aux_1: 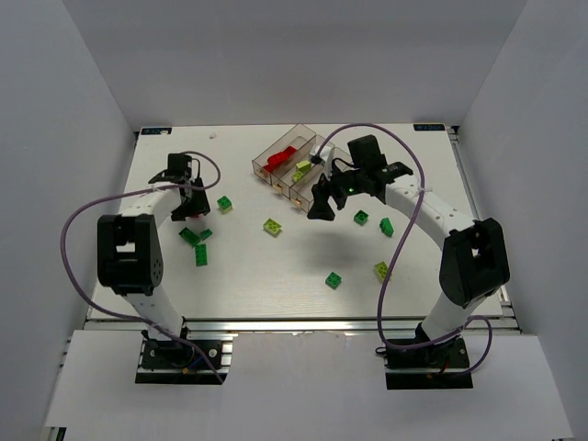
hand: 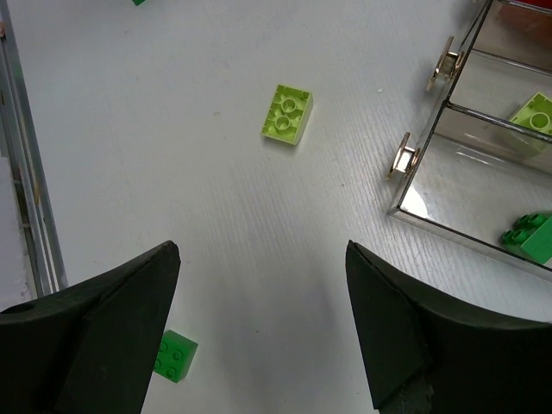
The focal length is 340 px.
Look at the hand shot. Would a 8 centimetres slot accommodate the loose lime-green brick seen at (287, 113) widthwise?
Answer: yes
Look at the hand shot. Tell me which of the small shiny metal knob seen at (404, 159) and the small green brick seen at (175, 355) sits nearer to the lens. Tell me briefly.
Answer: the small shiny metal knob
